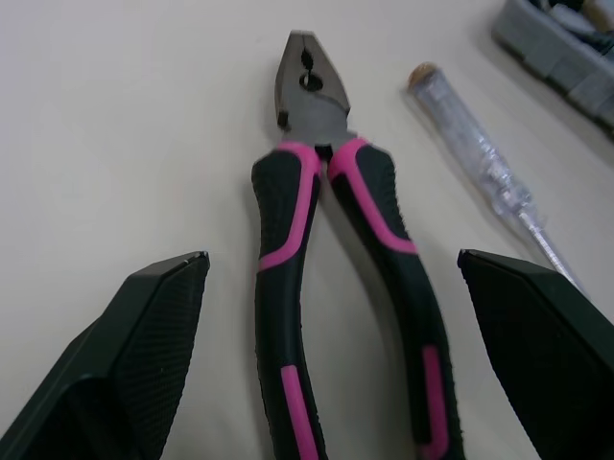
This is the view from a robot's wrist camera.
Operator: Which is farther away in this picture, the spot at pixel (417, 439) or the spot at pixel (542, 49)?
Robot: the spot at pixel (542, 49)
Operator: Kindly provide the distance between the spot at pixel (417, 439) and the pliers seen at (304, 144). Use cm.
Robot: 9.3 centimetres
Operator: Tell me the distance between the camera and the pliers seen at (304, 144). Use cm.
Robot: 12.7 centimetres
Operator: Going by depth from the camera, is the spot at pixel (252, 236) the nearer one relative to the spot at pixel (442, 103)? True or false?
Robot: true
